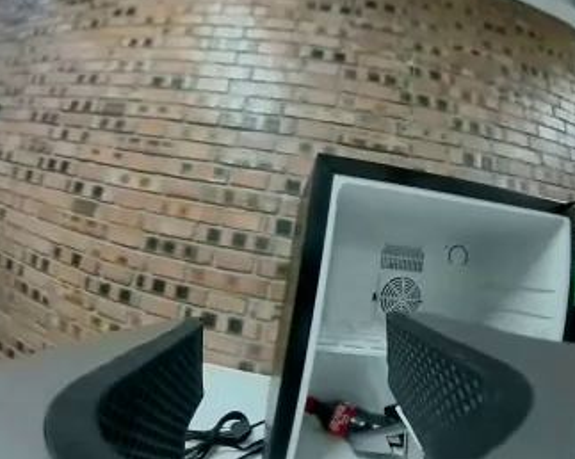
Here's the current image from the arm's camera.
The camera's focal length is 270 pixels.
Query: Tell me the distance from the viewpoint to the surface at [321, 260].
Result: 28.8 centimetres.
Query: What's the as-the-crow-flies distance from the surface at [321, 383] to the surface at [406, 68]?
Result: 99.2 centimetres.
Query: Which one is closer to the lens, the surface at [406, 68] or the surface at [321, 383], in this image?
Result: The surface at [321, 383].
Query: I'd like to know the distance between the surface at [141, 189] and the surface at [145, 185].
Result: 1.7 centimetres.
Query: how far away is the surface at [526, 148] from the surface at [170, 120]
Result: 130.8 centimetres.
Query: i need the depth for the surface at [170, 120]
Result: 81.3 centimetres.
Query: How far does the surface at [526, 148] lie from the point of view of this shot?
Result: 78.2 centimetres.
